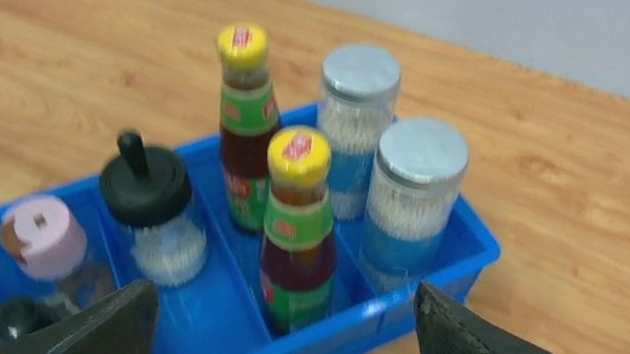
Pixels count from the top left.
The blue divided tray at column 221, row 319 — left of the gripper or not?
yes
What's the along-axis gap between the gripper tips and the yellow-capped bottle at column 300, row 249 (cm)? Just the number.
10.9
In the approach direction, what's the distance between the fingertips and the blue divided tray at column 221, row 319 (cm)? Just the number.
13.4
